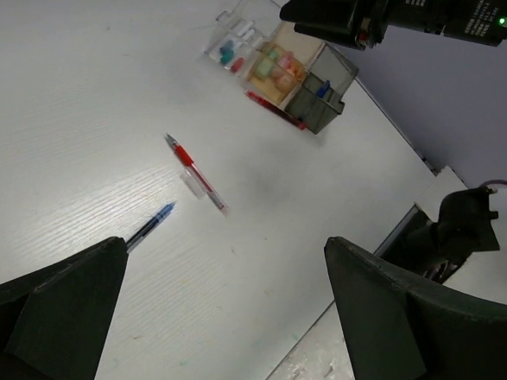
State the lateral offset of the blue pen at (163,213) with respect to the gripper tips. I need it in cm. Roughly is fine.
Left by 8 cm.
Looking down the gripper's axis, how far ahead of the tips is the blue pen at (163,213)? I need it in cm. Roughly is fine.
~16 cm.
